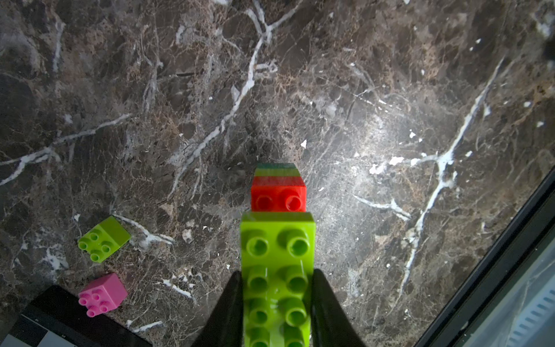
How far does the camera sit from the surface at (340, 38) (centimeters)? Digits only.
18.1
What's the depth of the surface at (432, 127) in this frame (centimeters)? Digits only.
20.0
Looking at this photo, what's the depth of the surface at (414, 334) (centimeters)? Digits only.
26.0
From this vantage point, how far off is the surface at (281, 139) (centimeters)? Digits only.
20.1
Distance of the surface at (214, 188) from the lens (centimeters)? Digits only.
21.1
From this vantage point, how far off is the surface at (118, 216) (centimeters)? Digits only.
21.7
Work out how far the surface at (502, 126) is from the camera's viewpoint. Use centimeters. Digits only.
20.1
